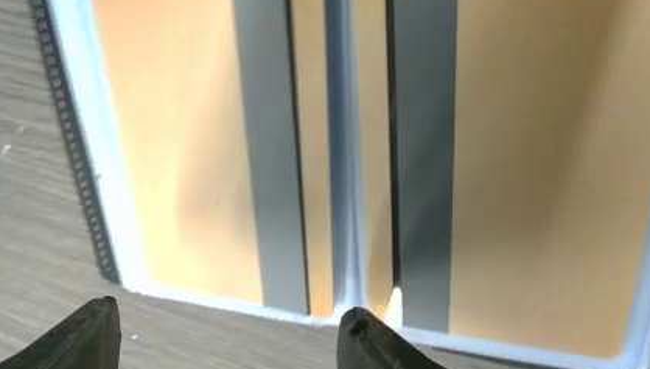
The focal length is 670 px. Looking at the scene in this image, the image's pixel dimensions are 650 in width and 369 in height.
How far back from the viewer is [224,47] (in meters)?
0.14

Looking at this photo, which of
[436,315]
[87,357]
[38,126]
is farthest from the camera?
[38,126]

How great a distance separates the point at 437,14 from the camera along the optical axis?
0.12m

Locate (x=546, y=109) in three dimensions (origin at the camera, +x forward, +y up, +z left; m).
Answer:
(0.127, 0.013, -0.039)

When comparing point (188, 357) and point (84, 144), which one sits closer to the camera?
point (84, 144)

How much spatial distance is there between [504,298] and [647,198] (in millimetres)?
35

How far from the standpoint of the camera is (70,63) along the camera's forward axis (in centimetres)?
15.8

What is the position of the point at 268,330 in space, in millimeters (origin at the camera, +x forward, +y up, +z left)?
(192, -42, 17)

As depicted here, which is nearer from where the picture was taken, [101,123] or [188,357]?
[101,123]

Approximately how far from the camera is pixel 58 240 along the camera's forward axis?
0.20m

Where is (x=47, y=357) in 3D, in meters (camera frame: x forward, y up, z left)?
(0.101, -0.027, 0.044)

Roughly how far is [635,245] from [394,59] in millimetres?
57

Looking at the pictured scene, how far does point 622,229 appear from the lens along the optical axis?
132 millimetres

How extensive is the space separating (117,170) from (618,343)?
121 mm

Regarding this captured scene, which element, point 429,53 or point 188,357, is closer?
point 429,53

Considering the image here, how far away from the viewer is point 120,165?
0.17 m

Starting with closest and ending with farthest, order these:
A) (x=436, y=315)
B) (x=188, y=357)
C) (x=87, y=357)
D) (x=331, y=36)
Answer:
(x=87, y=357) < (x=331, y=36) < (x=436, y=315) < (x=188, y=357)

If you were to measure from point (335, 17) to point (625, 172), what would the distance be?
0.195 feet

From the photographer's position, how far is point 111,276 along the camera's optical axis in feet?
0.66

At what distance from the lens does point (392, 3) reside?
0.13m

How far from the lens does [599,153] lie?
12.7cm

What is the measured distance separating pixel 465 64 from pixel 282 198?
5.1 centimetres

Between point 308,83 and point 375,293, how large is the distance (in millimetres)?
52
